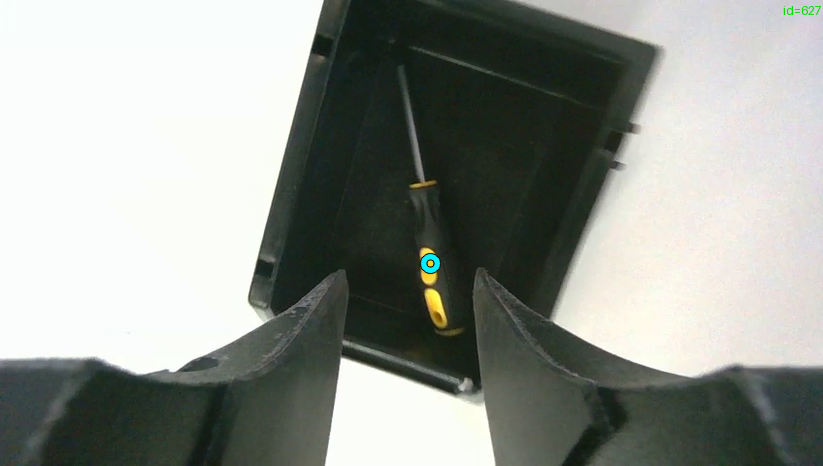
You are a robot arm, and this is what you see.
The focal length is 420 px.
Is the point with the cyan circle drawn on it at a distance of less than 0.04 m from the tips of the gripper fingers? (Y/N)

N

